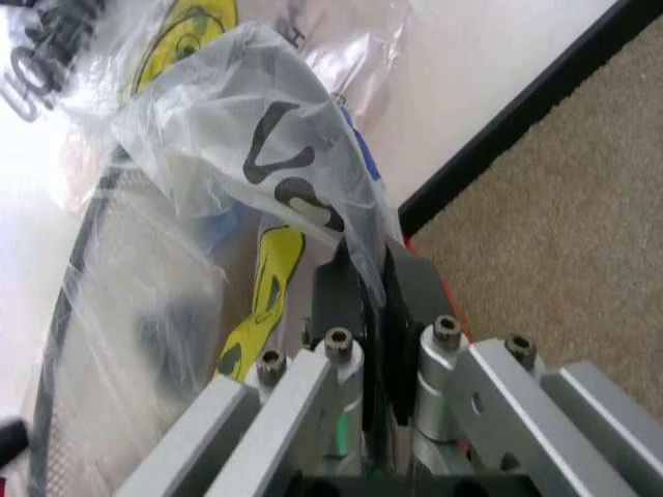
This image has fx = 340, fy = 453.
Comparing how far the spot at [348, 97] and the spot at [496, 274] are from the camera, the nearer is the spot at [348, 97].
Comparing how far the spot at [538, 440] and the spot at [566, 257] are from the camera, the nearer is the spot at [538, 440].
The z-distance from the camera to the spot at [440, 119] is 43 centimetres.
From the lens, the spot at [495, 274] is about 42 centimetres away.
